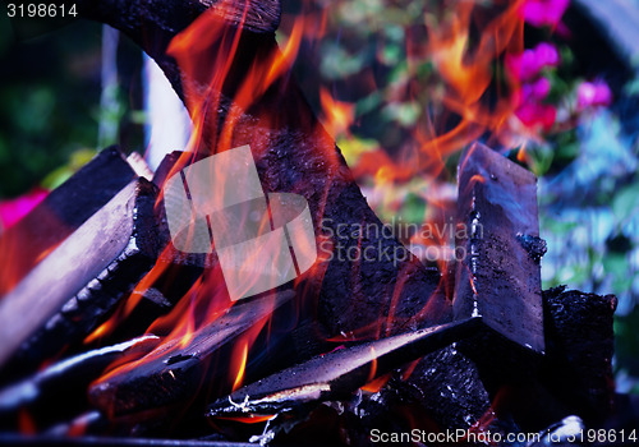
The burning log at (339, 372) lies at roughly 51.4 cm from the camera.
The point at (561, 310) lies at roughly 62.7 cm from the camera.
The point at (242, 188) has a depth from the camera of 65.7 cm.
In this image, the depth of the point at (550, 376) is roughly 62.9 cm.
